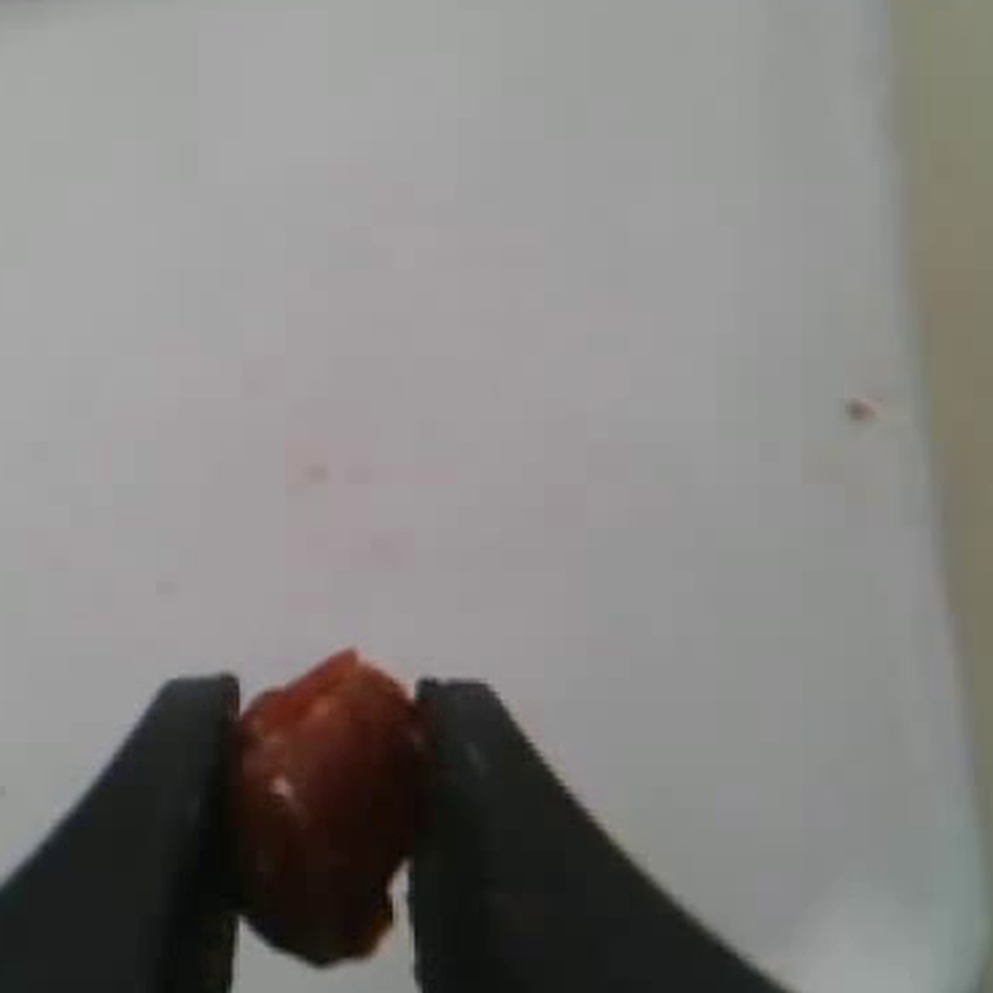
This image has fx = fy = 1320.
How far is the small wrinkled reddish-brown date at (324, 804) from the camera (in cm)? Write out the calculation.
Real size ≈ 2.5 cm
Opposite edges: (315, 964), (334, 658)
Size in pixels = √((334 - 315)² + (964 - 658)²) = 307 px
Distance = focal length × real size / size in pixels = 1320 × 2.5 / 307 = 10.7 cm
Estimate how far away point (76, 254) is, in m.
0.18
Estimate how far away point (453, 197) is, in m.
0.17
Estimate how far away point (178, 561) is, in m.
0.18
